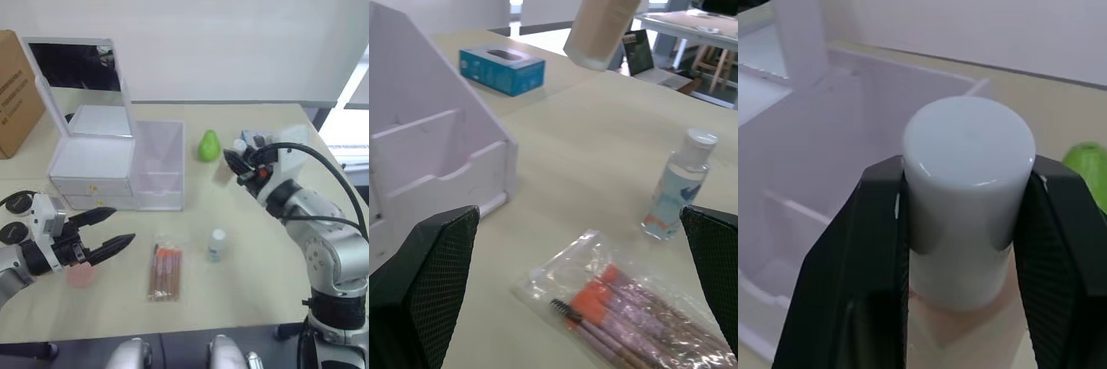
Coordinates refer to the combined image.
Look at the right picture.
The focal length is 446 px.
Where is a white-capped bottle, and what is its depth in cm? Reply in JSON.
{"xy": [965, 196], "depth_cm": 7.6}
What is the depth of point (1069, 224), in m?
0.07
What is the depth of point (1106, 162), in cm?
34.7
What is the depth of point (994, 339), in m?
0.11
